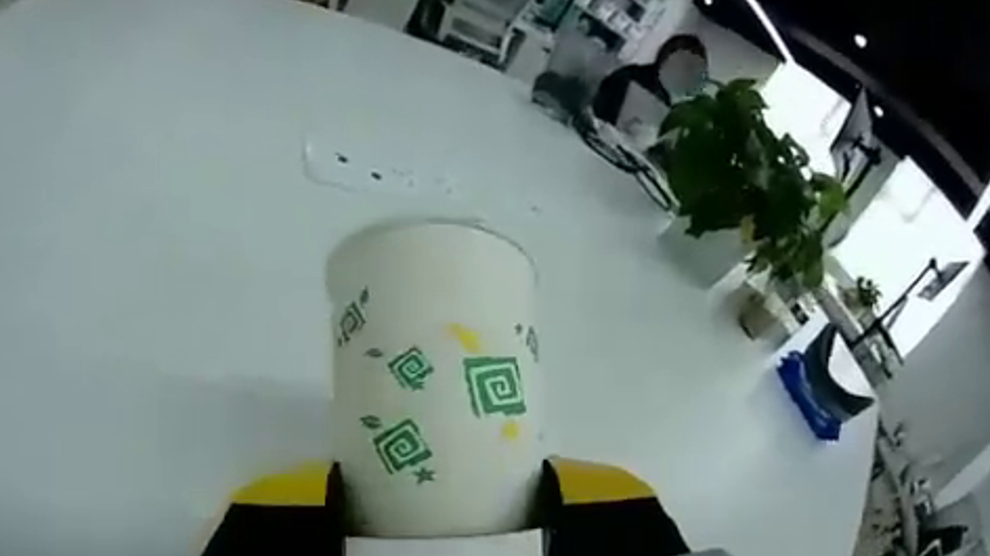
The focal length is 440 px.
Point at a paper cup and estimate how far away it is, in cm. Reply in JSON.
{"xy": [437, 393], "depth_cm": 9.4}
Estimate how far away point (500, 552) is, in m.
0.189
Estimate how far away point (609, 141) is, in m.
0.961
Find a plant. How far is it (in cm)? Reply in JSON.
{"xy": [741, 177], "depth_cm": 51.4}
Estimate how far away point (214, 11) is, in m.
0.530
